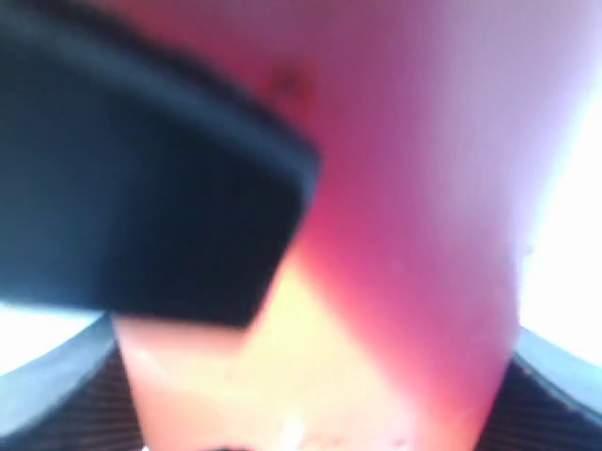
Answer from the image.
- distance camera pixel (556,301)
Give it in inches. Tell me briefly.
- About 15.9 in from the camera.
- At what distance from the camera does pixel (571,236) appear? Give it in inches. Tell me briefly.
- About 16.0 in from the camera.
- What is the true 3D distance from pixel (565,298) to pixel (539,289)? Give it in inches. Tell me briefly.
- That's roughly 0.8 in.
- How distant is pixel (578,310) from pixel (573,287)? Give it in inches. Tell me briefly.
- Somewhere around 0.8 in.
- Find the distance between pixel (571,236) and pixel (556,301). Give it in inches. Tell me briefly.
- ~2.3 in
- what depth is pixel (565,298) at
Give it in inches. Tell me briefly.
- 15.9 in, roughly.
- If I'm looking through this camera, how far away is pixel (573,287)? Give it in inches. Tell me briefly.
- 15.8 in or so.
